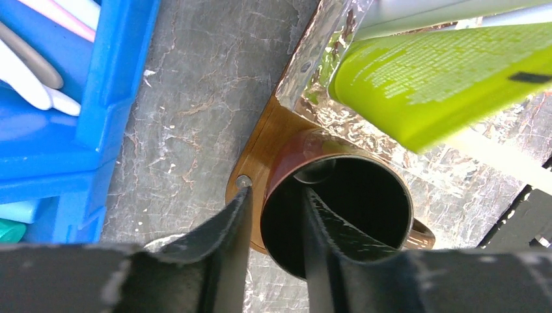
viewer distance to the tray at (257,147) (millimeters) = 200
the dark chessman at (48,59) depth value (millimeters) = not in frame
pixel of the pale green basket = not in the image
